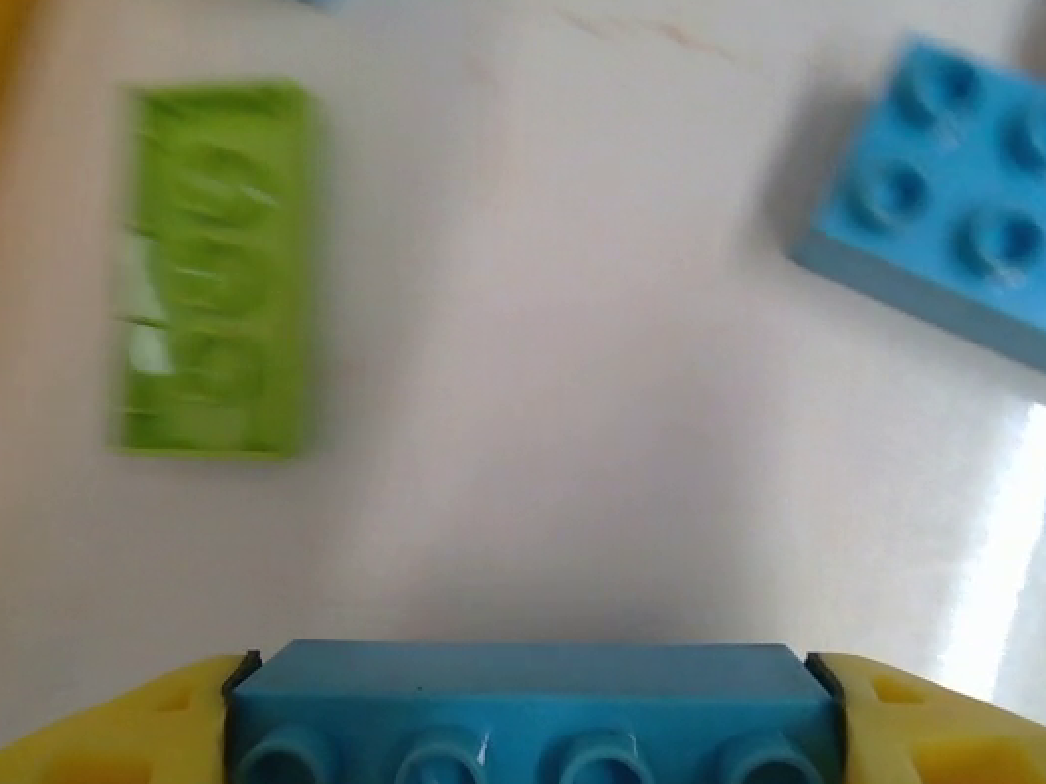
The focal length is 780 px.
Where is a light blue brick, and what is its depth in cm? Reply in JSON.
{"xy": [525, 719], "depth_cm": 7.2}
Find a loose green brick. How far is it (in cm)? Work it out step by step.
Pixel: (214, 270)
Edge pixels: (210, 456), (223, 86)
Size in the image = √((223 − 210)² + (456 − 86)²) = 370 px
True size ≈ 6.4 cm
Depth = focal length × true size / size in the image = 780 × 6.4 / 370 = 13.5 cm
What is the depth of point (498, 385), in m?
0.136
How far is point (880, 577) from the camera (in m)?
0.125
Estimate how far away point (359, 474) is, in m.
0.139
